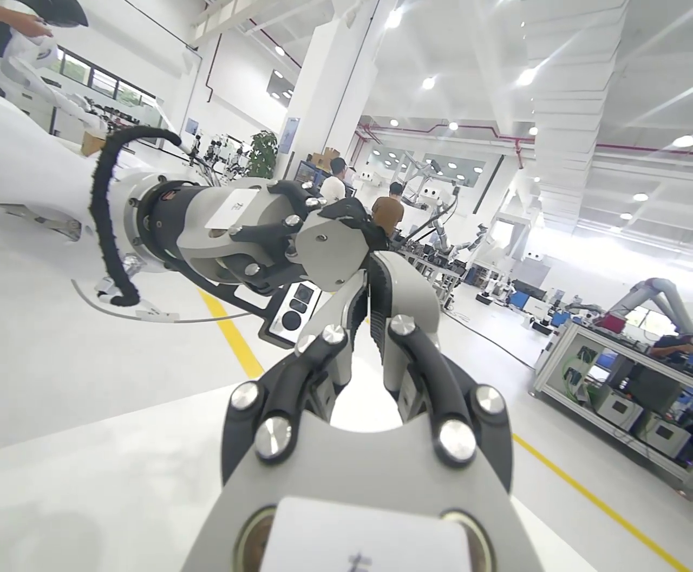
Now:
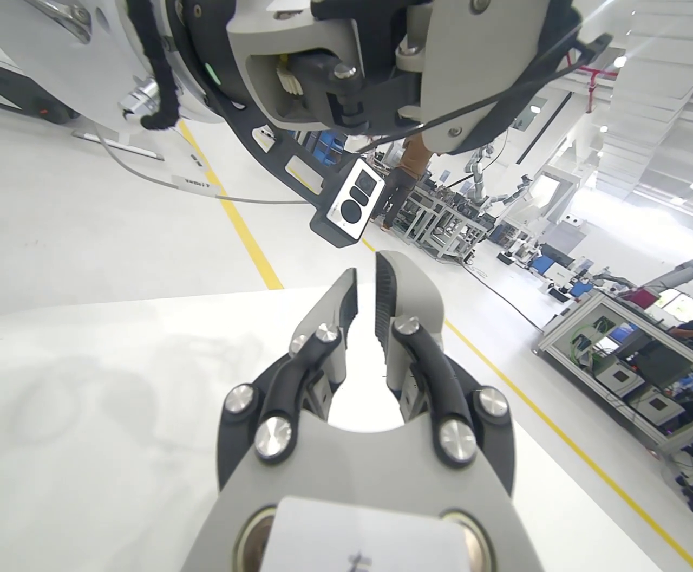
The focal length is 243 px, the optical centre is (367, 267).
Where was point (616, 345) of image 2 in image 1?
[606, 373]
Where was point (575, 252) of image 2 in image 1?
[545, 284]
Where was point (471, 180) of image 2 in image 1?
[435, 233]
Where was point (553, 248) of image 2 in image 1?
[525, 283]
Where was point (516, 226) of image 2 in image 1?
[487, 267]
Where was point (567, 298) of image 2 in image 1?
[550, 330]
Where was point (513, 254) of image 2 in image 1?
[490, 294]
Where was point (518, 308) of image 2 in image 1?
[507, 347]
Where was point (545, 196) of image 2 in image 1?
[505, 238]
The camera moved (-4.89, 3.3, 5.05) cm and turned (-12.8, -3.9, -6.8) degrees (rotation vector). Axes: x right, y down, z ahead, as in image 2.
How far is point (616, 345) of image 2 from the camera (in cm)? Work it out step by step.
In image 1: (606, 373)
Lens distortion: small
With the camera's turn undone = (606, 373) rotated by (12.8, 3.9, 6.8) degrees = (607, 345)
Shift in x = 607 - 616 = -9 px, too small to triangulate
Depth by eye ~ 284.3 cm
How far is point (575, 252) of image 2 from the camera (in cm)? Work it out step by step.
In image 1: (545, 284)
Lens distortion: small
With the camera's turn undone = (545, 284) rotated by (12.8, 3.9, 6.8) degrees = (571, 252)
Shift in x = 571 - 575 = -4 px, too small to triangulate
Depth by eye ~ 537.2 cm
